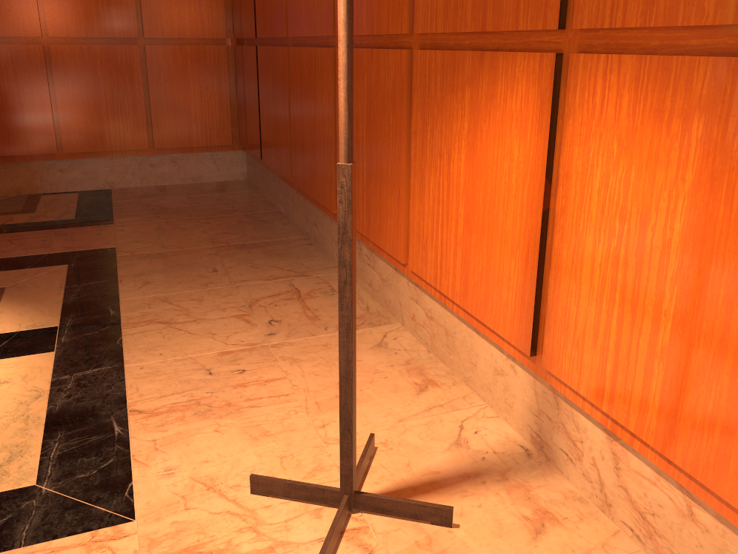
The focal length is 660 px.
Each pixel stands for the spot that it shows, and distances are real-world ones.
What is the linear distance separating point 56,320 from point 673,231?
7.63 feet

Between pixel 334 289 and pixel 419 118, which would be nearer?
pixel 419 118

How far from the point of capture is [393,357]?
2346 mm

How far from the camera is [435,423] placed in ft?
6.38

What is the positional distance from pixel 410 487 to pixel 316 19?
7.22 feet

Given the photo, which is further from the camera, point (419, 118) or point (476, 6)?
point (419, 118)

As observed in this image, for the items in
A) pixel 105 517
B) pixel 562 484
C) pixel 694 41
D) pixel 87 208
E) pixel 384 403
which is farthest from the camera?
pixel 87 208

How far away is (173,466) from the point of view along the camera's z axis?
68.8 inches

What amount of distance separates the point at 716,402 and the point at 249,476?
3.63ft

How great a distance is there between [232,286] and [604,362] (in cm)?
195

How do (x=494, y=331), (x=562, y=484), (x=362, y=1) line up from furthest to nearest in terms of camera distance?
(x=362, y=1) > (x=494, y=331) > (x=562, y=484)

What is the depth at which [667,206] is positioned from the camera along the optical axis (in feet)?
3.97

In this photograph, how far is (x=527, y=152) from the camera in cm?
160

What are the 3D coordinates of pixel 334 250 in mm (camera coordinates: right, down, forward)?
(-175, -136, 3335)

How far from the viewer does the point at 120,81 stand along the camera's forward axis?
4.71m

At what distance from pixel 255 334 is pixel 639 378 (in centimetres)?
153

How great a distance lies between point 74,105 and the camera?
183 inches

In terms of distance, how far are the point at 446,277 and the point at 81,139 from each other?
3675 millimetres

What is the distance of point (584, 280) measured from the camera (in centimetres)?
146

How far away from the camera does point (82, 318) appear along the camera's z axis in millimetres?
2654

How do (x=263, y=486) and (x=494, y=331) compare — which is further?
(x=494, y=331)

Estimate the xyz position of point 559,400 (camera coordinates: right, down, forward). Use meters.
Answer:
(0.49, 0.32, 1.69)

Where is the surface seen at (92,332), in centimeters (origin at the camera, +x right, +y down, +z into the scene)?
(-106, 21, 253)
